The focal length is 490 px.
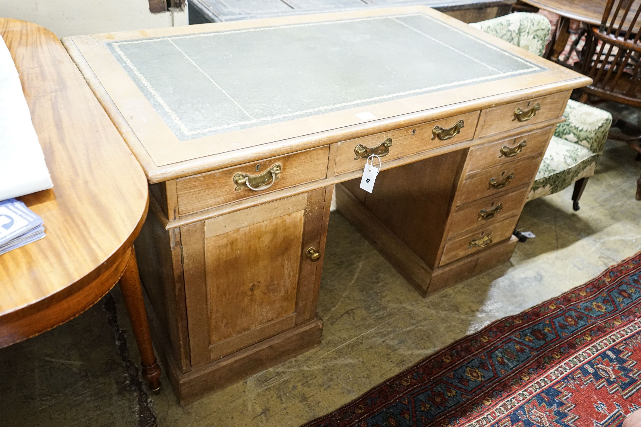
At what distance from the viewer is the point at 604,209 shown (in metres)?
2.77

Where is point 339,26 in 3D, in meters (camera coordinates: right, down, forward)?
(0.08, -0.74, 1.93)

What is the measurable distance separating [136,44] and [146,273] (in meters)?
0.76

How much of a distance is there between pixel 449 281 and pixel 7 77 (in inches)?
69.4

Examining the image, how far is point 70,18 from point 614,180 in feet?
9.95

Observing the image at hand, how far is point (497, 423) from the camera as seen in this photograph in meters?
1.64

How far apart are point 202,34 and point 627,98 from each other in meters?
2.40

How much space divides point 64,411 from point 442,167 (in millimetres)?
1505

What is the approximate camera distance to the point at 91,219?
2.89ft

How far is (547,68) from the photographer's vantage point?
1.78 m

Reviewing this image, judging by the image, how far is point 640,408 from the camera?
1666 mm

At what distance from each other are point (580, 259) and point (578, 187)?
447 millimetres

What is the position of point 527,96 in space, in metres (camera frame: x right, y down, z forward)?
(0.68, -0.39, 1.61)

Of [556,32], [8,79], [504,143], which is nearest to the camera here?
[8,79]

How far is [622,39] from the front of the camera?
9.00 ft

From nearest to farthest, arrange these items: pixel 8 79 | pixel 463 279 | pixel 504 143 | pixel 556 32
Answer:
pixel 8 79, pixel 504 143, pixel 463 279, pixel 556 32

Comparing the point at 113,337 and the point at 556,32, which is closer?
the point at 113,337

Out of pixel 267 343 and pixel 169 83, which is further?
pixel 267 343

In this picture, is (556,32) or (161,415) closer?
(161,415)

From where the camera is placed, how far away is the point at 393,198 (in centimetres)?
212

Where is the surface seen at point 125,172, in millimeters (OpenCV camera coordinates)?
(-398, -85, 999)

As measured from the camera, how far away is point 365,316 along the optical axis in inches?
78.4

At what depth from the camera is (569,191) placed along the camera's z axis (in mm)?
2904
